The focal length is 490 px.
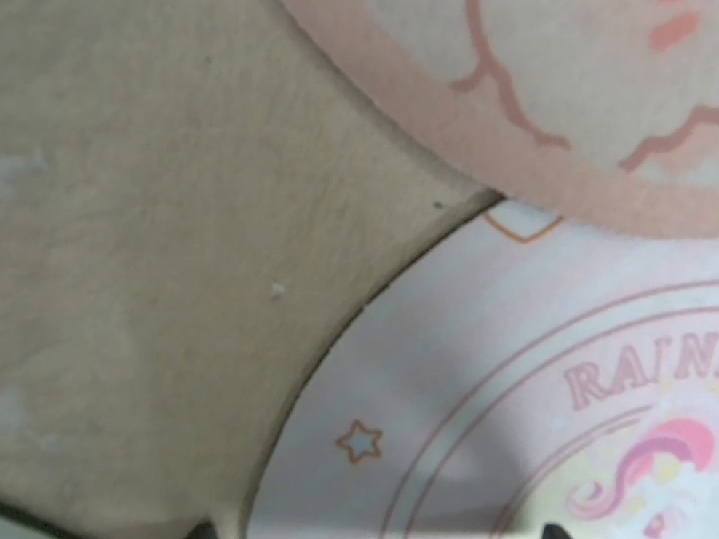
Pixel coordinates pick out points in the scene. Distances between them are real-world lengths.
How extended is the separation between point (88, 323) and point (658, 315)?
98mm

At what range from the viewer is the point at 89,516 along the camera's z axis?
3.69 inches

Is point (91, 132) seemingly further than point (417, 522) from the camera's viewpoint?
No

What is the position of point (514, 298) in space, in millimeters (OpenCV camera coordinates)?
(27, 5, 83)

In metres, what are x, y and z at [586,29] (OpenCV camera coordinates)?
(0.033, -0.033, 0.069)

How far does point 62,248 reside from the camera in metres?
0.078

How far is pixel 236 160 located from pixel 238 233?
0.011 meters

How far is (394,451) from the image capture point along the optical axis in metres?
0.093

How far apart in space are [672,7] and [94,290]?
0.096 metres

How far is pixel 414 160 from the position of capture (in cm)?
7.6

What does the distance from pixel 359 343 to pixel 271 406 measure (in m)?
0.019

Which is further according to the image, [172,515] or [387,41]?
[172,515]

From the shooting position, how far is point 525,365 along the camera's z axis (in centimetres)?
8.8

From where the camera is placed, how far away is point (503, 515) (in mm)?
99

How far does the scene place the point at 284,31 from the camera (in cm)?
6.9

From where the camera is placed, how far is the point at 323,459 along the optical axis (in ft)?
0.303

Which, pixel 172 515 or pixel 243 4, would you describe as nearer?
pixel 243 4

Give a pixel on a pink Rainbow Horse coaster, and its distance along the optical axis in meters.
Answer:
(659, 427), 0.094 meters
